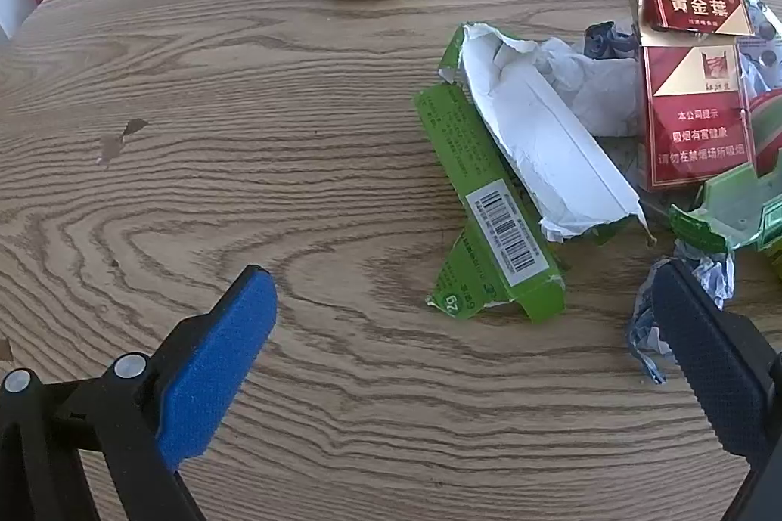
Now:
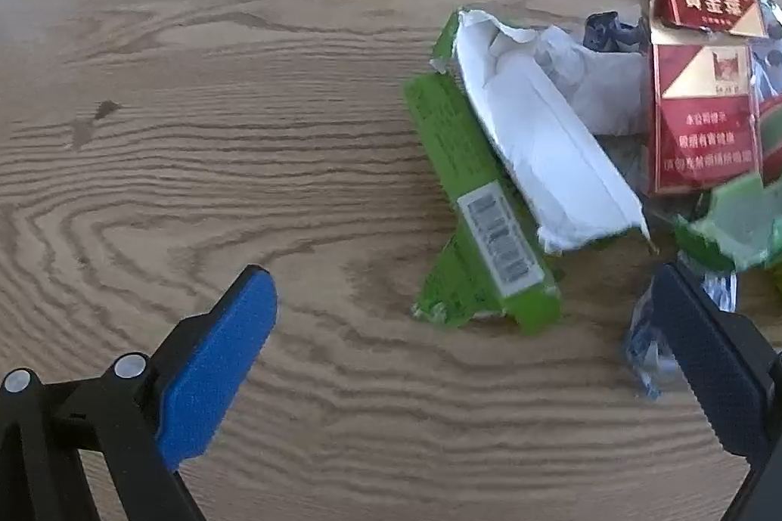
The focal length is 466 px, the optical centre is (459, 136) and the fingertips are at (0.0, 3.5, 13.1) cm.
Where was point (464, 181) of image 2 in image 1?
[472, 180]
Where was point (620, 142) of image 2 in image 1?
[619, 143]
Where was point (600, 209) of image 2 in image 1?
[599, 202]
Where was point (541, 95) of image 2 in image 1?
[542, 100]
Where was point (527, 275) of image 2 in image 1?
[532, 265]
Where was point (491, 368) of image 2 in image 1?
[501, 356]
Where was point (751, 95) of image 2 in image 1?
[741, 91]
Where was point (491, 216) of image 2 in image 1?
[497, 211]
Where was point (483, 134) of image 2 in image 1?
[489, 136]
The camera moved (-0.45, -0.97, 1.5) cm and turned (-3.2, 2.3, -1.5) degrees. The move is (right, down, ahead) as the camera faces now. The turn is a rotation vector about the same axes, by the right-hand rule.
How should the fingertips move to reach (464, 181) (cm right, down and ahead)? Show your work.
Match in image 1: (472, 180)
Lens distortion: small
Corrected for the turn = (472, 180) rotated by (3.2, -2.3, 1.5) degrees = (452, 154)
Shift in y = 154 - 181 = -27 px
Pixels from centre = 154 - 136 = 18 px
Depth = (focal length × move down - pixels from centre × move ahead) / shift = (466 × (-0.97) - 18 × 1.5) / (-27) = (-452.02 - 27) / (-27) = -479.02 / (-27) = 17.7 cm
Right of the camera = (x - centre x) × depth / focal length = (464 - 459) × 17.7 / 466 = 0.2 cm
Down from the camera = (y - centre y) × depth / focal length = (181 - 136) × 17.7 / 466 = 1.7 cm
Offset = (right, down, depth) - fingertips = (0.2, 1.7, 17.7) - (0.0, 3.5, 13.1) = (0.2, -1.8, 4.6) cm
Between the fingers? no
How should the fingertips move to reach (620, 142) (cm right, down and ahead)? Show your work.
Match in image 1: (619, 143)
Lens distortion: small
Corrected for the turn = (619, 143) rotated by (3.2, -2.3, 1.5) degrees = (599, 121)
Shift in x = 599 - 620 = -21 px
Pixels from centre = 599 - 459 = 140 px
Depth = (focal length × move right - pixels from centre × move ahead) / shift = (466 × (-0.45) - 140 × 1.5) / (-21) = (-209.7 - 210) / (-21) = -419.7 / (-21) = 20.0 cm
Right of the camera ≈ 7.2 cm
Down from the camera ≈ 0.3 cm
Offset = (right, down, depth) - fingertips = (7.2, 0.3, 20.0) - (0.0, 3.5, 13.1) = (7.2, -3.2, 6.9) cm
Between the fingers? no
